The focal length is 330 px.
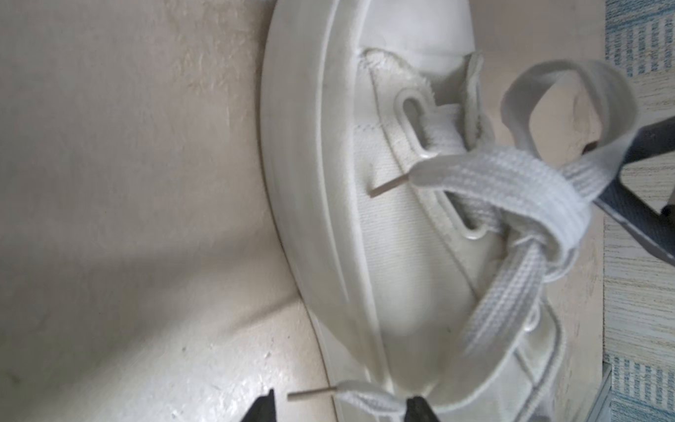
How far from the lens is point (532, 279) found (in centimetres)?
10.4

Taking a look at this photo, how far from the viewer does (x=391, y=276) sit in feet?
0.379

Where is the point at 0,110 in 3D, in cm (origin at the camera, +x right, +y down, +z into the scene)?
(-8.7, -2.4, 8.7)

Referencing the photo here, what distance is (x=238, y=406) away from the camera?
12.9cm

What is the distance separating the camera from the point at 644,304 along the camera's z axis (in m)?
0.527

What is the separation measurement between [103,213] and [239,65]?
0.222 ft

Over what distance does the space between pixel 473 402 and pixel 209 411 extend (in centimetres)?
9.6

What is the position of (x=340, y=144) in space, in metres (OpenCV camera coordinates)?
(0.001, -0.020, 0.110)

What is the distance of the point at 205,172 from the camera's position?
120 mm

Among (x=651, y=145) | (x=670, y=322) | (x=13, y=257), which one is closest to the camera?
(x=13, y=257)

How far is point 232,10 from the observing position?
12.6 cm

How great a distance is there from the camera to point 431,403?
108 mm

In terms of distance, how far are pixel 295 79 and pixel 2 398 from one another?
0.394 feet

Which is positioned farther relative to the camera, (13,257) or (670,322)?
(670,322)

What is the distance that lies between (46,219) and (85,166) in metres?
0.017

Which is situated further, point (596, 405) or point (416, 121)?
point (596, 405)

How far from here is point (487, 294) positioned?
0.106m

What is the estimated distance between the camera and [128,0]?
10.5 centimetres

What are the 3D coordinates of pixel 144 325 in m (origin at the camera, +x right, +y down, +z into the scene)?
(-0.064, 0.035, 0.108)

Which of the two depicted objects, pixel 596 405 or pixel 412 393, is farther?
pixel 596 405

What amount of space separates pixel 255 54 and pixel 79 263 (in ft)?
0.297

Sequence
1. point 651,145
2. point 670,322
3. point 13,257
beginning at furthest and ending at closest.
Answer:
1. point 670,322
2. point 651,145
3. point 13,257

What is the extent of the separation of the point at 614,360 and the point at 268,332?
0.706m
